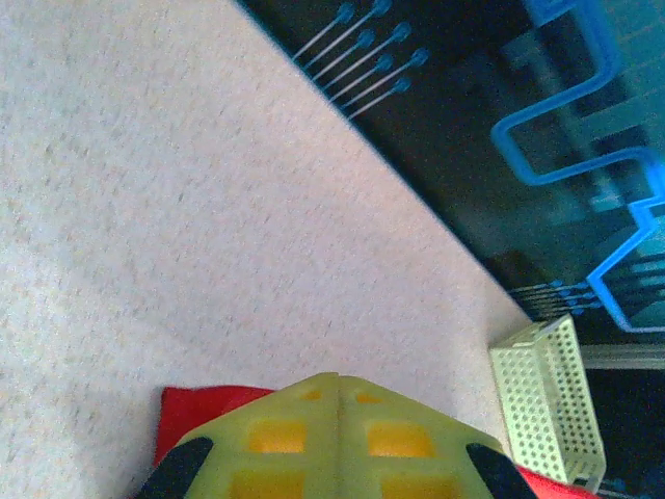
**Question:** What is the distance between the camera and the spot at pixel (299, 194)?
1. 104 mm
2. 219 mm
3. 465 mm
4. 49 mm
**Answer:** 3

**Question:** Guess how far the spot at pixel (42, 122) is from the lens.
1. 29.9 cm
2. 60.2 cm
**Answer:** 1

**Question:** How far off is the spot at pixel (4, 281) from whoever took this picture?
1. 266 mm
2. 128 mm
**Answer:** 1

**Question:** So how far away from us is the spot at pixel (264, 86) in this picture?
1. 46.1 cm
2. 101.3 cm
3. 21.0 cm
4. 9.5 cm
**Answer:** 1

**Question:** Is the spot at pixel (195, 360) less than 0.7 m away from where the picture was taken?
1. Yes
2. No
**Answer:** 1

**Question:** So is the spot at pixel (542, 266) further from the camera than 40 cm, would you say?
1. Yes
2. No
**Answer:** 1

